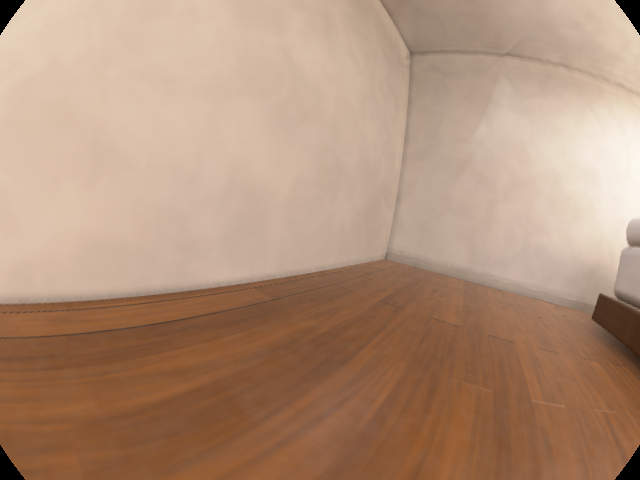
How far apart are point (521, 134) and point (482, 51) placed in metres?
1.171

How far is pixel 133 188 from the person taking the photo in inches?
21.31

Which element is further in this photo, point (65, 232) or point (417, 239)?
point (417, 239)

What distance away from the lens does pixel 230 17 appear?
570 mm

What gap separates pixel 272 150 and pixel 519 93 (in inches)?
105.42

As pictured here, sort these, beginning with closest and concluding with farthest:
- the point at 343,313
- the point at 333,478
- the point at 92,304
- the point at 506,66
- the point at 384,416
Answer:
the point at 333,478, the point at 384,416, the point at 92,304, the point at 343,313, the point at 506,66

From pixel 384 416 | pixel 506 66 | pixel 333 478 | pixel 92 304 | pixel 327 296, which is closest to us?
pixel 333 478

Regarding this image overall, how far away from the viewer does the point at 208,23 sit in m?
0.519

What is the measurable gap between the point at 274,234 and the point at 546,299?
2462mm

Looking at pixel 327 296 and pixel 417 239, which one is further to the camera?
pixel 417 239

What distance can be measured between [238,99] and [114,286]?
2.718ft

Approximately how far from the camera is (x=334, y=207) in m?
1.454

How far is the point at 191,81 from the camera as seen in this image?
582 millimetres

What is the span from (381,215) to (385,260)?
0.517m

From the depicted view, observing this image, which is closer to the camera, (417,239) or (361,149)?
(361,149)

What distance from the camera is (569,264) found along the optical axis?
48.71 inches

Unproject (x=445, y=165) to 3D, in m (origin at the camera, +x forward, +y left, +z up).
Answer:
(2.039, -1.298, 0.770)

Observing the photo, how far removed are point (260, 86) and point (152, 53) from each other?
488mm

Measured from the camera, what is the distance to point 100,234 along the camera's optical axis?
0.474 meters

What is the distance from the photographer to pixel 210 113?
2.250 feet

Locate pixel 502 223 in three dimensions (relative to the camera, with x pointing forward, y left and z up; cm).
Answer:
(170.6, -174.9, 15.8)

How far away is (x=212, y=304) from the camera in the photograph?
0.724 m

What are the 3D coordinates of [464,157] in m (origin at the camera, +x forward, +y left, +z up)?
(1.910, -1.474, 0.842)
